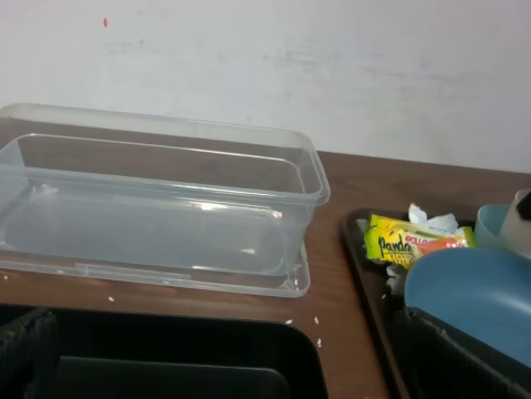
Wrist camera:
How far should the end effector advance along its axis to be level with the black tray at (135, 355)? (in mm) 110 millimetres
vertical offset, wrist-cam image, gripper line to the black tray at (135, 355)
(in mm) down by 139 millimetres
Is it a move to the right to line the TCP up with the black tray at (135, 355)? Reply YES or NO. NO
